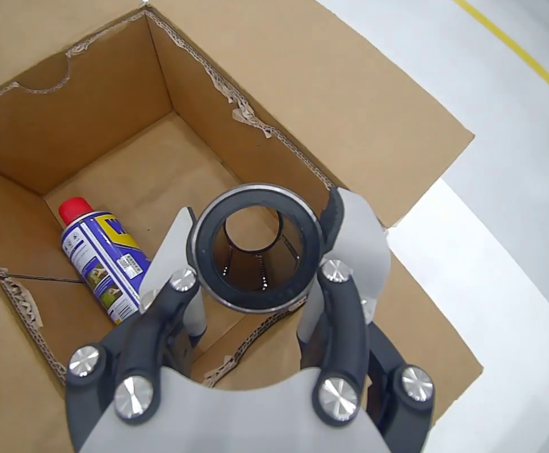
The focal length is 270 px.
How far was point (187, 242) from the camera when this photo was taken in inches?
3.95

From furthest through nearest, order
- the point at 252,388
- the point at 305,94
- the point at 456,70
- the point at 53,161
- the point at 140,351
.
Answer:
1. the point at 456,70
2. the point at 53,161
3. the point at 305,94
4. the point at 252,388
5. the point at 140,351

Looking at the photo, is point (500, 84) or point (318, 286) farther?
point (500, 84)

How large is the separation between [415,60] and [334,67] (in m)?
1.551

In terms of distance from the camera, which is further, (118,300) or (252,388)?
(118,300)

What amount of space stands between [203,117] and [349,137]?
185 millimetres

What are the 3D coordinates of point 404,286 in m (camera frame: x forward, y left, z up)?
(0.204, -0.094, -0.044)

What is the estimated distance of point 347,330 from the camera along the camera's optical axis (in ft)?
0.228

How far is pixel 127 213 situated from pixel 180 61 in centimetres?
19.4

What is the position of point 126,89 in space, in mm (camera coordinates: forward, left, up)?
(291, 175, 161)

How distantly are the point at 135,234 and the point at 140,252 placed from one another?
0.056m

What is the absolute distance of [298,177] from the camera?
24.2 cm

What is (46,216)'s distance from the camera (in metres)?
0.295

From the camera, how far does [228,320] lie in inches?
12.53

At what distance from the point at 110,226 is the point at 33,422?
180 mm

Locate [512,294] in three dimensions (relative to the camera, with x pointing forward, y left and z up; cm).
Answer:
(38.5, -33.1, -9.5)

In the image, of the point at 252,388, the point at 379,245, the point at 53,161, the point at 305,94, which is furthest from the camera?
the point at 53,161

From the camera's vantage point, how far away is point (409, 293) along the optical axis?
204 millimetres

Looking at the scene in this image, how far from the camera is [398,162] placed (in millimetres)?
219

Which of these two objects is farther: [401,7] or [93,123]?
[401,7]

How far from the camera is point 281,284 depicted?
0.106 meters

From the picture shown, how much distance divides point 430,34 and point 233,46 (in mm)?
1812

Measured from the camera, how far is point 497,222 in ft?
3.971
